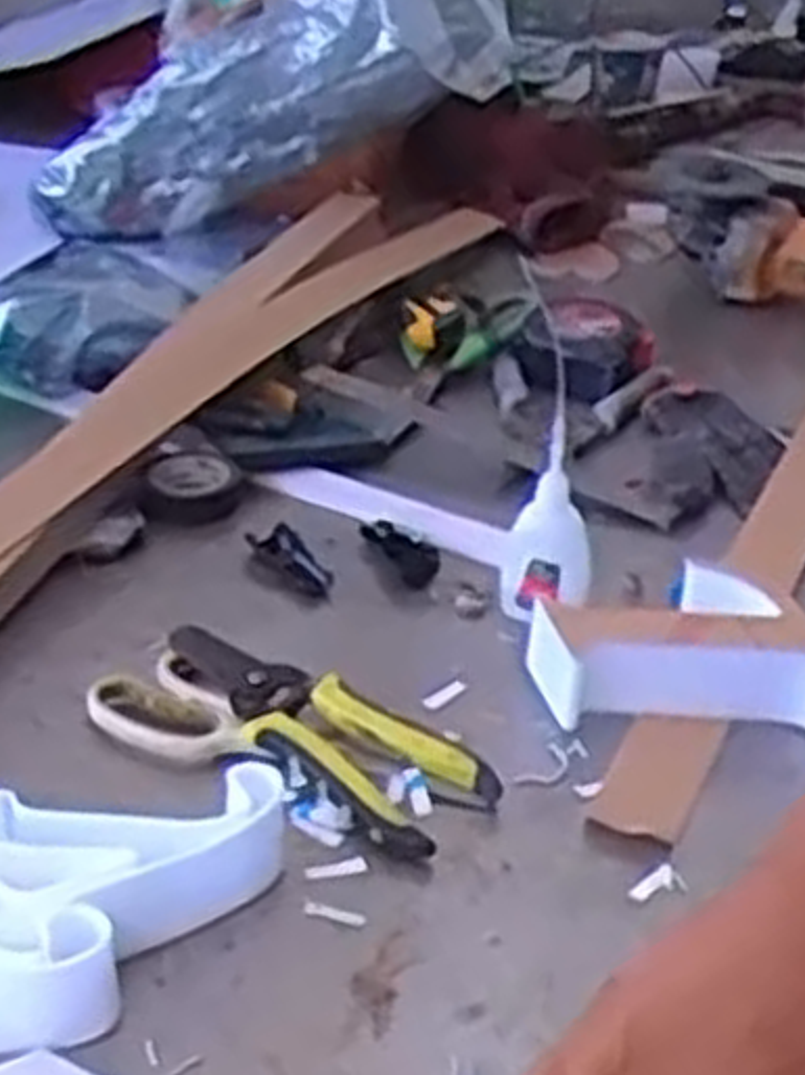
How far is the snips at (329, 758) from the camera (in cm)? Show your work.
Opposite edges: (170, 632), (494, 809)
True span ≈ 16.6 cm
Span in pixels = √((494 − 170)² + (809 − 632)²) = 369 px
Focal length ≈ 1580 px
Depth = focal length × true span ÷ span in pixels = 1580 × 16.6 ÷ 369 = 71.1 cm
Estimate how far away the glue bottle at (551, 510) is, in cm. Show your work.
Opposite edges: (559, 401), (559, 601)
True span ≈ 10.0 cm
Span in pixels = 601 − 401 = 200 px
Depth = focal length × true span ÷ span in pixels = 1580 × 10.0 ÷ 200 = 79.0 cm
